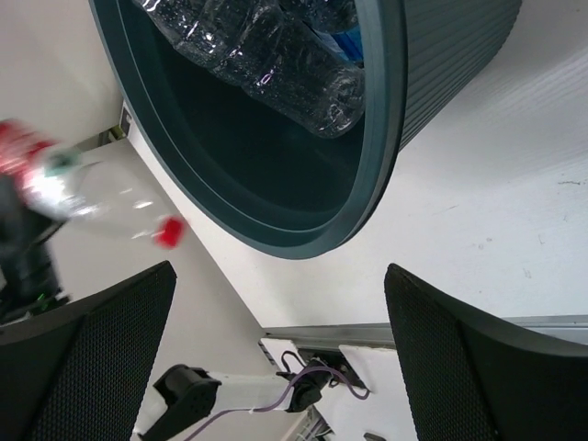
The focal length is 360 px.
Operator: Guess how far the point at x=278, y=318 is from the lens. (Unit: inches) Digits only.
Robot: 36.8
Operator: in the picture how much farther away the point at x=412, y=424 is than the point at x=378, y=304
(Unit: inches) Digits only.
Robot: 5.4
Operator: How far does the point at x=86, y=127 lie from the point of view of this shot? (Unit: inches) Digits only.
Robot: 36.2
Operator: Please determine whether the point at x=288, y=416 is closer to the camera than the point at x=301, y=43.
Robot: no
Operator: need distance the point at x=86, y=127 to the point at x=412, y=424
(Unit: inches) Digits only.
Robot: 41.1
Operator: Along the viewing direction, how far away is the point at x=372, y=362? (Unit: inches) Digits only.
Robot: 28.3
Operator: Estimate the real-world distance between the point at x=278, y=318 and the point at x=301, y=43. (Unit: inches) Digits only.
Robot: 30.7
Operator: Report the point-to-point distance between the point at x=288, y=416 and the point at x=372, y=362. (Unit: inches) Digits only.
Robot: 21.4
